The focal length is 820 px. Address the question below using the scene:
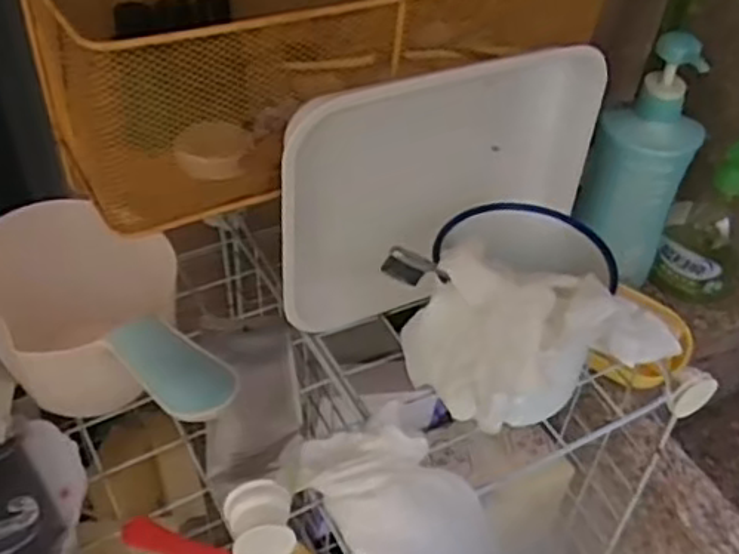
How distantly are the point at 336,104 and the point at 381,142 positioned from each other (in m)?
0.060

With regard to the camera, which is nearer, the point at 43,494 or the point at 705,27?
the point at 43,494

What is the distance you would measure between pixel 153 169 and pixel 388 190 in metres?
0.150

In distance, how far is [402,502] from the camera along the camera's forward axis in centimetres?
43.8

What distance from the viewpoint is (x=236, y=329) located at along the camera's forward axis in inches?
21.86

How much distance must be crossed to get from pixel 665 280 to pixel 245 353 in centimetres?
43.1

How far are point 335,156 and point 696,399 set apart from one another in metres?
0.288

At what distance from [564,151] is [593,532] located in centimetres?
34.4

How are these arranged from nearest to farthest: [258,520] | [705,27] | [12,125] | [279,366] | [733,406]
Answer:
[258,520], [279,366], [12,125], [705,27], [733,406]

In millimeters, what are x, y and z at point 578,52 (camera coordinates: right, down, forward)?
(133, -143, 518)

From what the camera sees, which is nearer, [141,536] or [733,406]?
[141,536]

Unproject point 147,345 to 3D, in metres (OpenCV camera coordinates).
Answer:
(-0.108, 0.034, 0.408)

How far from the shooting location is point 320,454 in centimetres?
48.7

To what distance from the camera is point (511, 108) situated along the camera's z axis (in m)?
0.556

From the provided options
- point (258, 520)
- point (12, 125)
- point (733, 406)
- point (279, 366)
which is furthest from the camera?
point (733, 406)

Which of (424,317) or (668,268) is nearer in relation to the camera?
(424,317)

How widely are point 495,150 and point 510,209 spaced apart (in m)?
0.090

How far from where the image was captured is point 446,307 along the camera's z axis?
0.437 metres

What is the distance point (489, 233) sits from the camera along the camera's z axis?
510 millimetres

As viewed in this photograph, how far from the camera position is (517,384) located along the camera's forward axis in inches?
16.14

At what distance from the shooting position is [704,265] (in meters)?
0.738

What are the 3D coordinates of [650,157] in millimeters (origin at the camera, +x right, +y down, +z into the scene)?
(234, -99, 674)

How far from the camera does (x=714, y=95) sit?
29.33 inches
